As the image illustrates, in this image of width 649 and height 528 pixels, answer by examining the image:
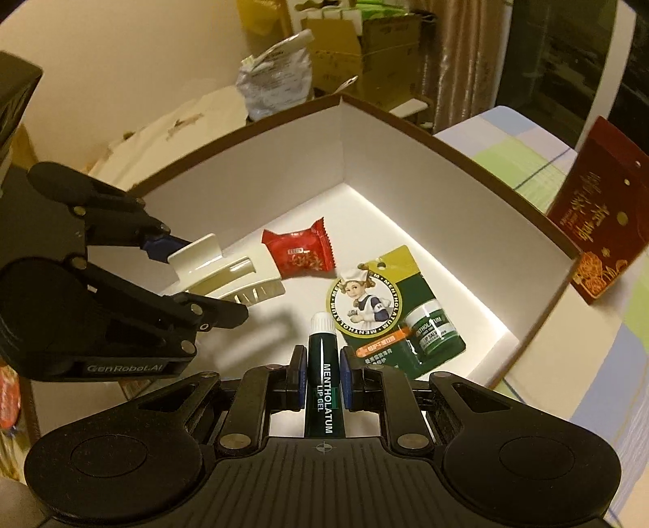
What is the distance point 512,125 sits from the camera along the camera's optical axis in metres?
0.392

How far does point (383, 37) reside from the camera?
75.6cm

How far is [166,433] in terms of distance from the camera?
53mm

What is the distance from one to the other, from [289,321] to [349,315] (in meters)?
0.049

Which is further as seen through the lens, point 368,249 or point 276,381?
point 368,249

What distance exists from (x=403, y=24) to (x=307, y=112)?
98.3 centimetres

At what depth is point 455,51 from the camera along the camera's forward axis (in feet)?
3.297

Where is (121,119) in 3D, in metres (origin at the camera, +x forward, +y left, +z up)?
(1.019, 0.894, 0.709)

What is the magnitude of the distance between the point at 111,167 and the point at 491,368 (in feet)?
4.445

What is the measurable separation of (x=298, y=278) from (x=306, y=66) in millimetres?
860

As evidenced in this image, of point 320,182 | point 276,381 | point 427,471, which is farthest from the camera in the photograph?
point 320,182

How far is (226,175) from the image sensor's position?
229 millimetres

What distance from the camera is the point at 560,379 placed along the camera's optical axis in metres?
0.190

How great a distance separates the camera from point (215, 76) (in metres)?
1.144

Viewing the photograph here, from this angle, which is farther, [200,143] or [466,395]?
[200,143]

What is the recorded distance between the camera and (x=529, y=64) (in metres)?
1.145

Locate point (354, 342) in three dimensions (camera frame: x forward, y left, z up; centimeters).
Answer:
(23.0, -2.8, -5.3)
